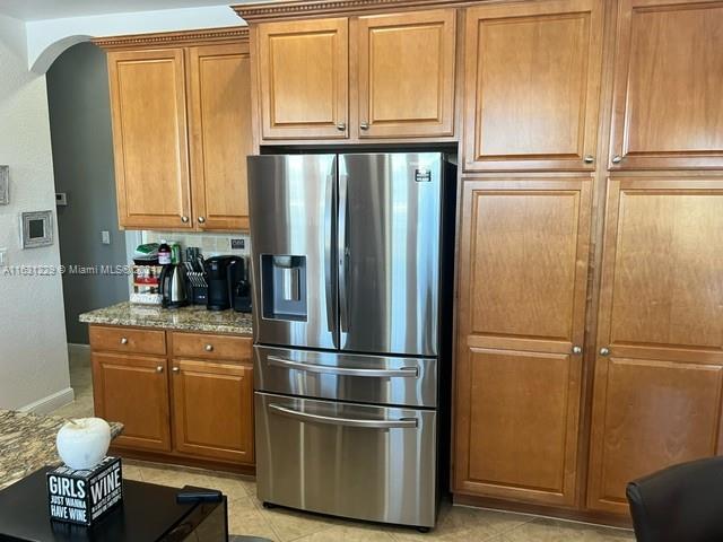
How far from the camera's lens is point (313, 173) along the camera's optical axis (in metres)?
2.39

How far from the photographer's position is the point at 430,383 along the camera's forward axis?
242 centimetres

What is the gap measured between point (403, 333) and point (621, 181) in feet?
3.56

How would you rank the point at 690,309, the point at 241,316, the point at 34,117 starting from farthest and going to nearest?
the point at 34,117 → the point at 241,316 → the point at 690,309

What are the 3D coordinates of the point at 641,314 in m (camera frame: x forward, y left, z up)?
(2.34, -1.16, -0.18)

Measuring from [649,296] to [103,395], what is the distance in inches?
108

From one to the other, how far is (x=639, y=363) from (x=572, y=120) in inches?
41.3

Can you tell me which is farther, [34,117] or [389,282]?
[34,117]

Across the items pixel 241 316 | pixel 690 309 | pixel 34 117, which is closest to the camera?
pixel 690 309

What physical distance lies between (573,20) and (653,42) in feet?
1.03

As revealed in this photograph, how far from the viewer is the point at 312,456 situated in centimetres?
258

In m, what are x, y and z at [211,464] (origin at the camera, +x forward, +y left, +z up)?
(3.04, 0.81, -1.04)

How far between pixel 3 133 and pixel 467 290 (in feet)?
9.74

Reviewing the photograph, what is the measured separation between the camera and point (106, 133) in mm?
4727

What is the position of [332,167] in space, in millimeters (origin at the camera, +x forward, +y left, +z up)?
(2361, 121, 433)

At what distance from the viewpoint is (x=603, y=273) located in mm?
2350

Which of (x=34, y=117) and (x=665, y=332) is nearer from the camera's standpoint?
(x=665, y=332)

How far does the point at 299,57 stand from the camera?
2500 millimetres

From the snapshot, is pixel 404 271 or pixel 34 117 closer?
pixel 404 271

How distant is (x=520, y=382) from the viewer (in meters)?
2.50

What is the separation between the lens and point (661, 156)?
223 cm

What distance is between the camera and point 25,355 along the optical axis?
369cm

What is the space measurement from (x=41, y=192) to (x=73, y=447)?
318 centimetres
